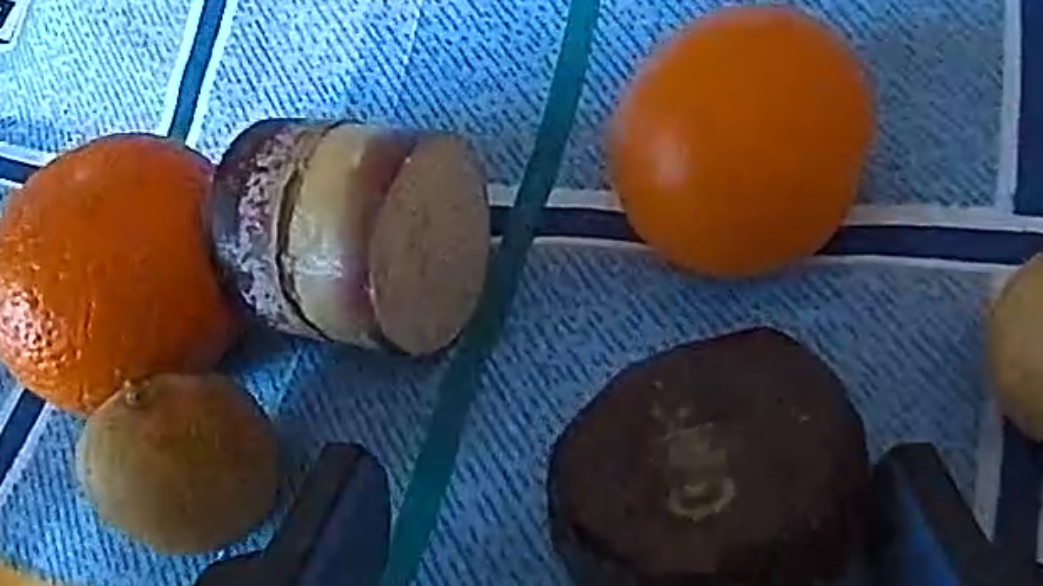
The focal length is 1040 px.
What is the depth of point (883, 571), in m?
0.107
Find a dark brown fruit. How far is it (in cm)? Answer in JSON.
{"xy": [706, 484], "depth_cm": 10.7}
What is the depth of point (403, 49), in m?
0.188
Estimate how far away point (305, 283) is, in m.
0.137
